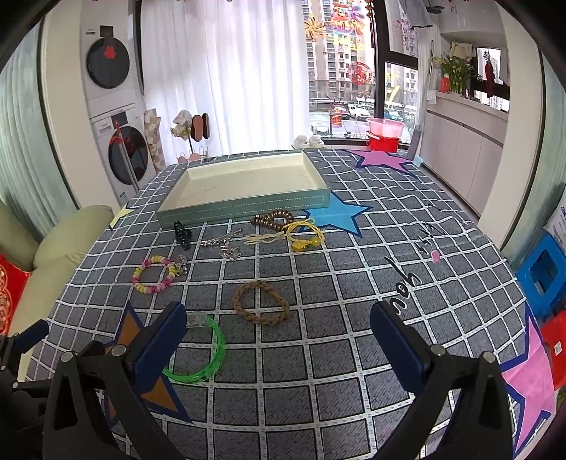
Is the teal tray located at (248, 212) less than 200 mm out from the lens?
no
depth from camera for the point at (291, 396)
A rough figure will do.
~14 cm
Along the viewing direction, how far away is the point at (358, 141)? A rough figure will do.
~191 cm
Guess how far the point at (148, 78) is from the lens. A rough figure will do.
~143 cm
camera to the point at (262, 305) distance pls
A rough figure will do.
~22 cm
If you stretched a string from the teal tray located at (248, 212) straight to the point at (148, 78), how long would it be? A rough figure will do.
~229 cm
